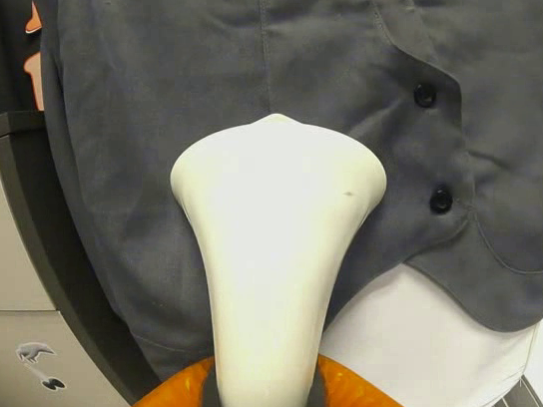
By my estimate, the point at [154, 301] is 18.8 cm from the camera.
The camera is separated from the grey button-up shirt at [236, 54] by 17.6 cm.
The distance from the camera to the white garment steamer at [269, 251] comes out to 12.9 cm.
